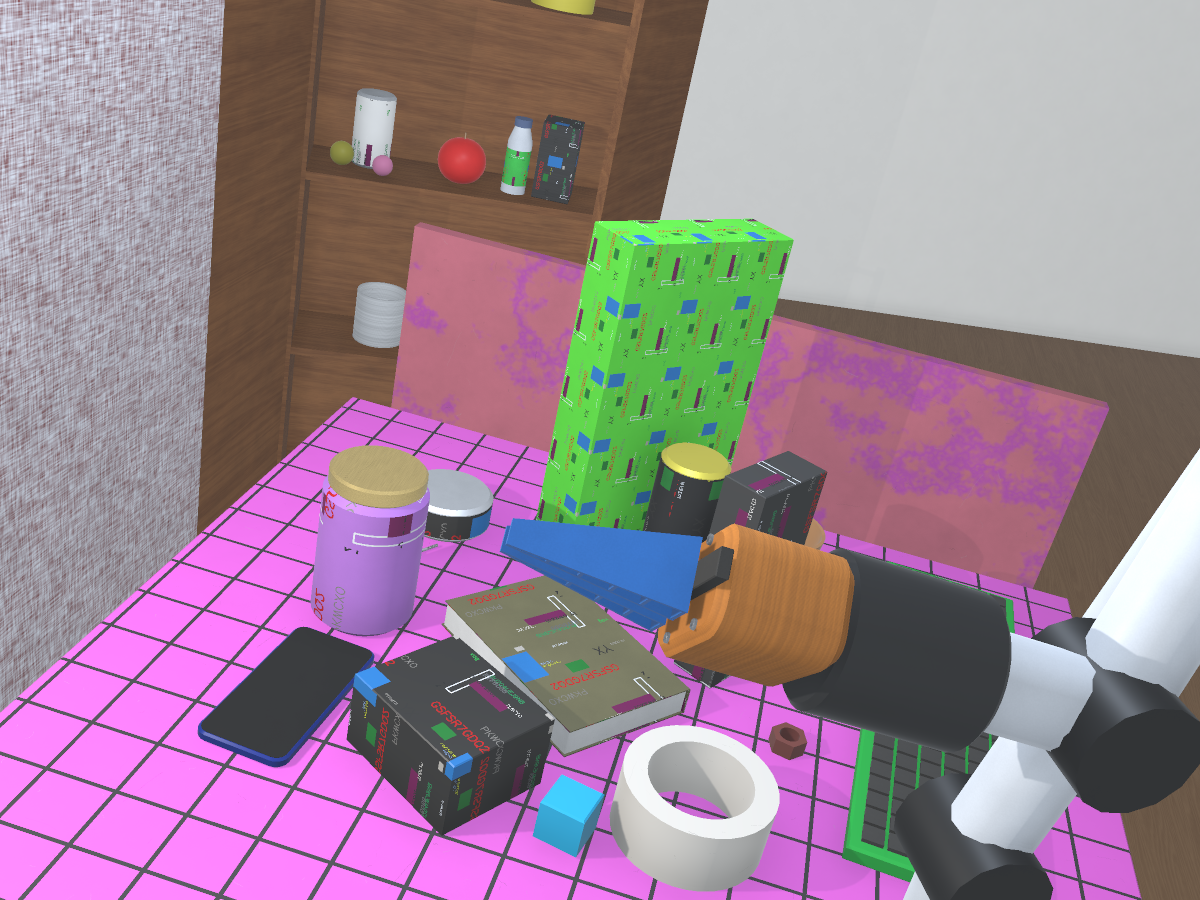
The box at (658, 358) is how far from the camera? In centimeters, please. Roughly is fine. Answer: 108 cm from the camera.
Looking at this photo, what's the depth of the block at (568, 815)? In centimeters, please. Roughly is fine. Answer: 80 cm from the camera.
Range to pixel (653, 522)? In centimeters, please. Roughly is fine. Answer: Roughly 112 cm.
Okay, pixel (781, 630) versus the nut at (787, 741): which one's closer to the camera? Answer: Pixel (781, 630) is nearer the lens.
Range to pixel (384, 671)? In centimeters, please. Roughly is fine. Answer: 84 cm, roughly.
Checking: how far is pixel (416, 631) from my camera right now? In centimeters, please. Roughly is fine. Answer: The camera is 99 cm from pixel (416, 631).
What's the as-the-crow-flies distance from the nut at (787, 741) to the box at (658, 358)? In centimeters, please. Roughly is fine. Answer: They're about 35 cm apart.
